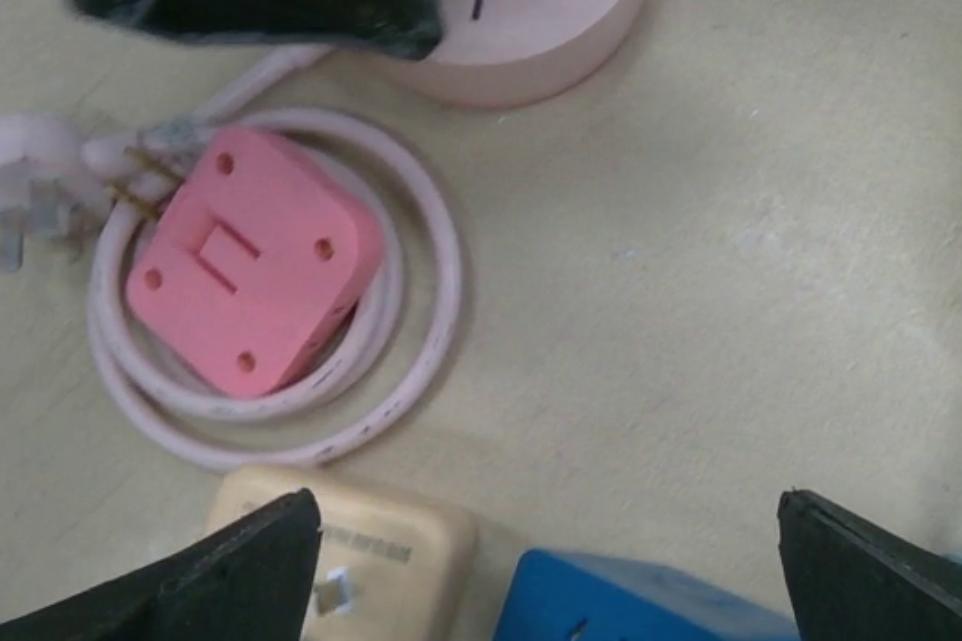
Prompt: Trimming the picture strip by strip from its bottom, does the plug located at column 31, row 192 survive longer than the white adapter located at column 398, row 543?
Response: yes

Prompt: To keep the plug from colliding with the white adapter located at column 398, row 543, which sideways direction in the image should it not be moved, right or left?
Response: right

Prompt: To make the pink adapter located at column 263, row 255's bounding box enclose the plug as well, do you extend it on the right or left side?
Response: left

